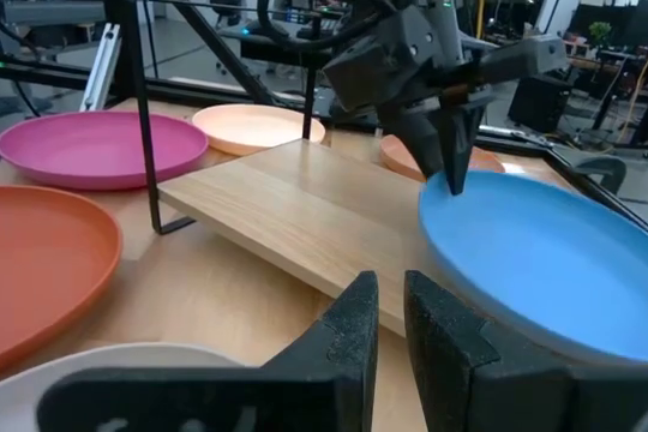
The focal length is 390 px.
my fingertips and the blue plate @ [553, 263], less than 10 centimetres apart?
nope
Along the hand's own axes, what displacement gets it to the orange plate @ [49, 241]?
left 24.2 centimetres / down 6.3 centimetres / forward 16.7 centimetres
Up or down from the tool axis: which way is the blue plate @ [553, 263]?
down
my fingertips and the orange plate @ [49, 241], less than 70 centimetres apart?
yep
